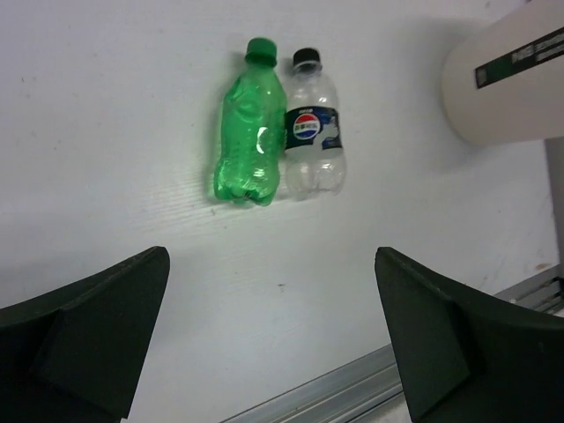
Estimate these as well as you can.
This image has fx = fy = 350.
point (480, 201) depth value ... 20.1 inches
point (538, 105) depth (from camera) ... 15.1 inches
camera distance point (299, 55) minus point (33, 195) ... 3.3 inches
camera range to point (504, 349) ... 2.4 inches
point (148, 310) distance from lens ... 5.1 inches
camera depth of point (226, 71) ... 13.7 inches
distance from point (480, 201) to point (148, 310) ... 20.4 inches
